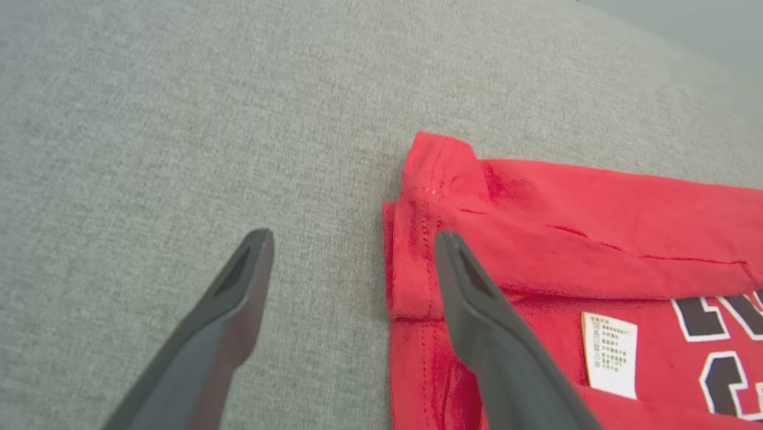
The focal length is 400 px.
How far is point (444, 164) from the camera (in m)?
0.172
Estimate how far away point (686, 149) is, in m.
0.256
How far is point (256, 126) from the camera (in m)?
0.180
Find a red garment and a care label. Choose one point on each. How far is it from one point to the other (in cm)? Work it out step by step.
Red garment: at (602, 241), depth ≈ 18.3 cm
Care label: at (609, 335), depth ≈ 16.8 cm
Difference in the image plane ≈ 4.0 cm
Depth difference = 18.3 - 16.8 = 1.5 cm
Distance = √(difference in the image plane² + depth difference²) = √(4.0² + 1.5²) = 4.3 cm
